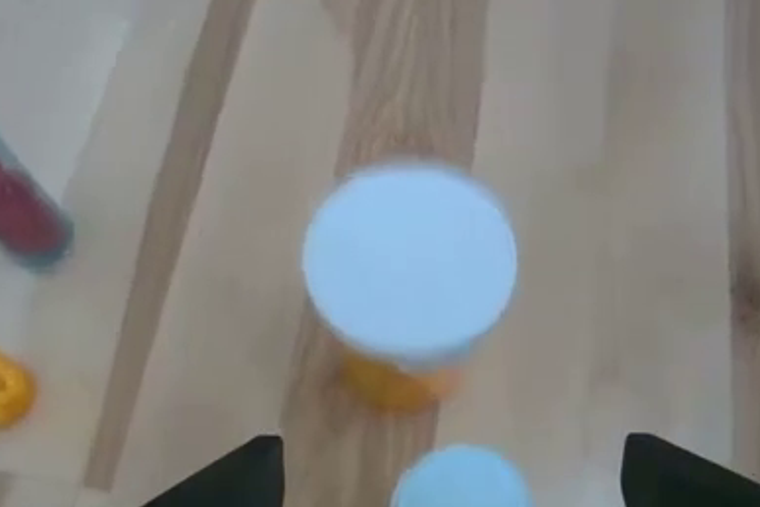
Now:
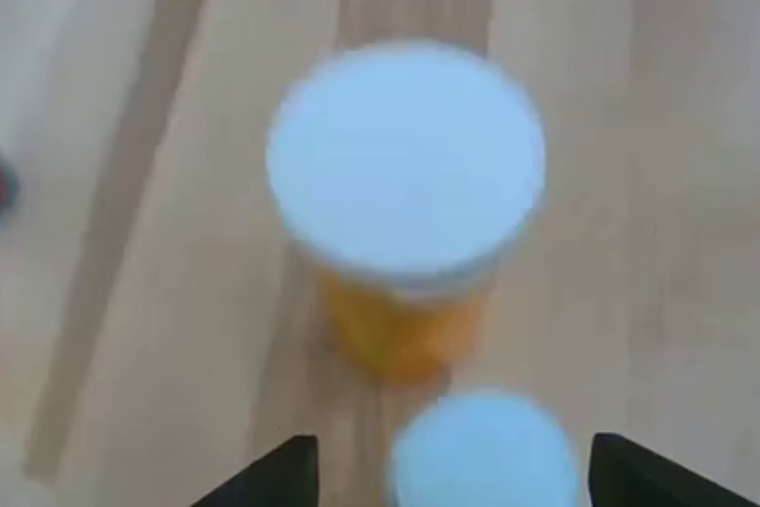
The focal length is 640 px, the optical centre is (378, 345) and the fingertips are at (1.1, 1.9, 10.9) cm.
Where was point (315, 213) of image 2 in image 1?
[339, 300]
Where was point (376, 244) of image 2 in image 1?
[384, 326]
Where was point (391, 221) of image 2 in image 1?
[398, 311]
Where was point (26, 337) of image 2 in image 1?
[84, 366]
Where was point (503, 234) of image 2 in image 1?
[482, 328]
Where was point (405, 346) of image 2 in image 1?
[402, 388]
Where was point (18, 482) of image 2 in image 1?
[79, 491]
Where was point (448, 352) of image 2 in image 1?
[437, 391]
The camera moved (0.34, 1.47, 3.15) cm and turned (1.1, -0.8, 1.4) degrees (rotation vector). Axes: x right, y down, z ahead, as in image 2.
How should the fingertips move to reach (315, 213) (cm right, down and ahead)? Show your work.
Same point in image 1: (339, 300)
Lens distortion: small
With the camera's turn undone = (339, 300) rotated by (-1.1, 0.8, -1.4) degrees = (347, 313)
Disparity in y = 313 - 213 = 100 px
Pixels from centre = 313 - 345 = -32 px
Depth = (focal length * move down - pixels from centre * move ahead) / disparity = (640 * 1.47 - (-32) * 3.15) / 100 = (940.8 - (-100.8)) / 100 = 1041.6 / 100 = 10.4 cm
Right of the camera = (x - centre x) * depth / focal length = (315 - 378) * 10.4 / 640 = -1.0 cm
Down from the camera = (y - centre y) * depth / focal length = (213 - 345) * 10.4 / 640 = -2.1 cm
From the fingertips = (right, down, depth) - fingertips = (-1.0, -2.1, 10.4) - (1.1, 1.9, 10.9) = (-2.1, -4.0, -0.5) cm
Between the fingers? no
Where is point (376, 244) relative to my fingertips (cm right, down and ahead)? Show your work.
Same point in image 1: (384, 326)
Lens distortion: small
With the camera's turn undone = (384, 326) rotated by (-1.1, 0.8, -1.4) degrees = (393, 338)
Disparity in y = 338 - 244 = 94 px
Pixels from centre = 338 - 345 = -7 px
Depth = (focal length * move down - pixels from centre * move ahead) / disparity = (640 * 1.47 - (-7) * 3.15) / 94 = (940.8 - (-22.05)) / 94 = 962.85 / 94 = 10.2 cm
Right of the camera = (x - centre x) * depth / focal length = (376 - 378) * 10.2 / 640 = 0.0 cm
Down from the camera = (y - centre y) * depth / focal length = (244 - 345) * 10.2 / 640 = -1.6 cm
From the fingertips = (right, down, depth) - fingertips = (0.0, -1.6, 10.2) - (1.1, 1.9, 10.9) = (-1.1, -3.5, -0.7) cm
Between the fingers? no
